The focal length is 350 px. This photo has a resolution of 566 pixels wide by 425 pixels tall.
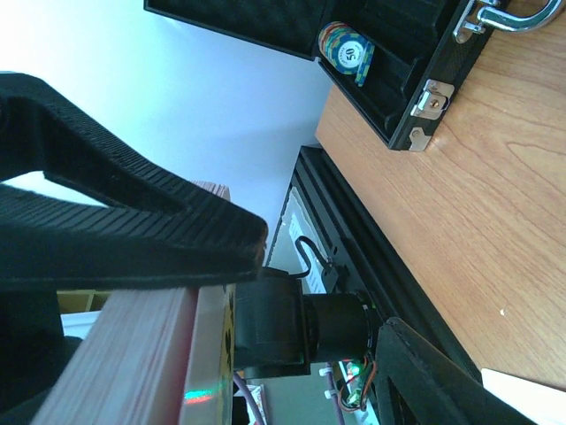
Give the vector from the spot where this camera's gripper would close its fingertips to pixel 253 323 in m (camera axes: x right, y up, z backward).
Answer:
(-0.024, -0.052, -0.171)

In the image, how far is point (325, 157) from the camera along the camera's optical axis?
0.512 metres

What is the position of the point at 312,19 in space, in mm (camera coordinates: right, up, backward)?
(34, 225, -402)

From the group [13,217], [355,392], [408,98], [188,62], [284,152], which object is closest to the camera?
[13,217]

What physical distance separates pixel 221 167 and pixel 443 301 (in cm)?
39.3

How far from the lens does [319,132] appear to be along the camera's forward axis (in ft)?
1.559

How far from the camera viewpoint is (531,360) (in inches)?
7.40

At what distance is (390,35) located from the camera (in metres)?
0.316

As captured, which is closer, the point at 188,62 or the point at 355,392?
the point at 355,392

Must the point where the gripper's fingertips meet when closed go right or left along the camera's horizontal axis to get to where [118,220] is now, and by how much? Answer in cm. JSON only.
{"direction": "left", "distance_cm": 2.6}

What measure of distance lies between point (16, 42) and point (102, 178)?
463mm

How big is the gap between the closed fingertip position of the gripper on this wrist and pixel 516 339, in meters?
0.172

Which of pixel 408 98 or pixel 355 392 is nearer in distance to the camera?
pixel 408 98

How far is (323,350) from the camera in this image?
29.9 centimetres

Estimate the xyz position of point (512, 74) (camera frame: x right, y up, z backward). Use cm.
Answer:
(14.1, 8.4, -21.1)

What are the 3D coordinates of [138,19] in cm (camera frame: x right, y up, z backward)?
(-17.1, 22.7, -40.4)

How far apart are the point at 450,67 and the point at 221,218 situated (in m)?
0.235

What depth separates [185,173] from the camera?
545 millimetres

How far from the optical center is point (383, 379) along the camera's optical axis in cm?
8.9

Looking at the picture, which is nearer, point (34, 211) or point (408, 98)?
point (34, 211)

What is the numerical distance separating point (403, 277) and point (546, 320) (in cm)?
12.6

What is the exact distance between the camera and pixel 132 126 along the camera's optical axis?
18.93 inches

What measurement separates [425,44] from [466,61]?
0.140 feet

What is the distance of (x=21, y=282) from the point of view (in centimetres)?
4.9

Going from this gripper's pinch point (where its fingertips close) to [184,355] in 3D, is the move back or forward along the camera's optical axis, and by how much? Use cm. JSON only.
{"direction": "back", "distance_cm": 5.0}

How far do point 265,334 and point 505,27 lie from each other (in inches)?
10.01

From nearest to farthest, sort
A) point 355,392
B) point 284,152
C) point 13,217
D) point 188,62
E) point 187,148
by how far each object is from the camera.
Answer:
1. point 13,217
2. point 355,392
3. point 188,62
4. point 187,148
5. point 284,152
